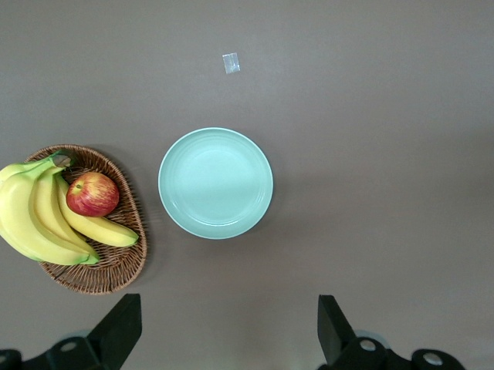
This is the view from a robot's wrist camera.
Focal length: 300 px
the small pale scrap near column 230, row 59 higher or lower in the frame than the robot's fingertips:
higher
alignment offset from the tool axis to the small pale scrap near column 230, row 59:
2.2 cm to the left and 24.7 cm up
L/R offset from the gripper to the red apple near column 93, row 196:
23.6 cm to the left
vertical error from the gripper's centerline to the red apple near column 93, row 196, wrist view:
2.3 cm up
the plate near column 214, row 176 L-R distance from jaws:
5.2 cm to the left
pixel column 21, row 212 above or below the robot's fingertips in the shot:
above
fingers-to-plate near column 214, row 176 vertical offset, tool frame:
5.0 cm up
